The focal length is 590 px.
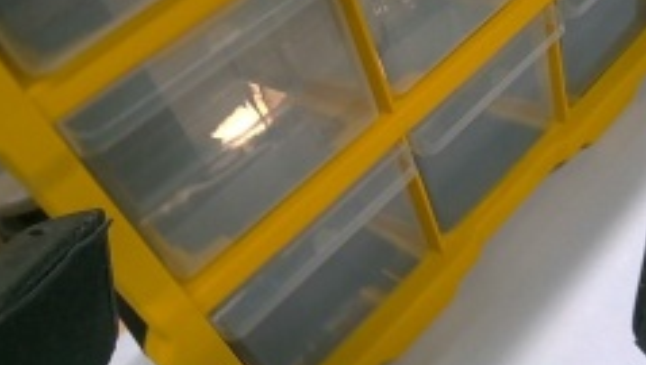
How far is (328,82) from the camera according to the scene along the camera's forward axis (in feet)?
0.79

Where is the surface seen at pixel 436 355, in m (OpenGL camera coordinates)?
(0.059, -0.089, -0.301)

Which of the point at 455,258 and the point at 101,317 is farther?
the point at 455,258

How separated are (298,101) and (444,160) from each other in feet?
0.34

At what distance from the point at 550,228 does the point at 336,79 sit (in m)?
0.17

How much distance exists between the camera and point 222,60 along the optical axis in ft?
0.64

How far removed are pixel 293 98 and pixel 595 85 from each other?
240 millimetres

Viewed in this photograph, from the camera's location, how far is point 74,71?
0.17m

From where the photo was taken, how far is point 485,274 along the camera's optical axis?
32.8 centimetres

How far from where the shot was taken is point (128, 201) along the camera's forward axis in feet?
0.65

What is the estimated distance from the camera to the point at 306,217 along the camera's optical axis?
0.24 meters

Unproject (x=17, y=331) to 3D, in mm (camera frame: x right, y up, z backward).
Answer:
(-36, -17, -67)

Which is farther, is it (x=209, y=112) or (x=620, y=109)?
(x=620, y=109)

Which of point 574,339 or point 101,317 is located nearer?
point 101,317

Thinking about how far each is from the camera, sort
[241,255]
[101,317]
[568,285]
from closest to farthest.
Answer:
[101,317]
[241,255]
[568,285]

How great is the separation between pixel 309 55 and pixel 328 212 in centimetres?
6.6

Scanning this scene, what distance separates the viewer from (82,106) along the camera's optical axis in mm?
173

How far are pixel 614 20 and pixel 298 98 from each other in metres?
0.25

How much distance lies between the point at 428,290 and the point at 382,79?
0.384ft

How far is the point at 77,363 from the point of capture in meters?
0.08

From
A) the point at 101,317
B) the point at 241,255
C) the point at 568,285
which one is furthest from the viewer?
the point at 568,285

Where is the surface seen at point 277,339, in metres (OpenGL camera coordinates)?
(-0.021, -0.073, -0.269)

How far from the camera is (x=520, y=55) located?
0.30 meters
